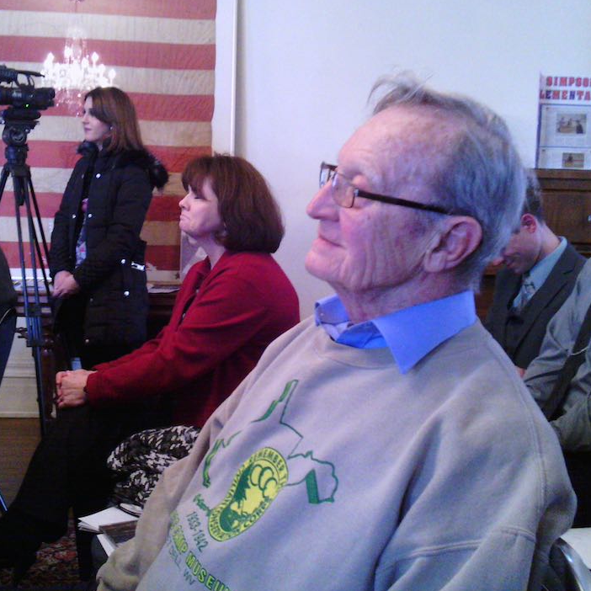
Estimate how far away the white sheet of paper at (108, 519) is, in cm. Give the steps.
Opposite edges: (80, 528), (129, 513)
Actual span ≈ 10.0 cm
Span in pixels = √((129 - 80)² + (528 - 513)²) = 51 px
Focal length ≈ 670 px
Depth = focal length × actual span / span in pixels = 670 × 10.0 / 51 = 131.4 cm
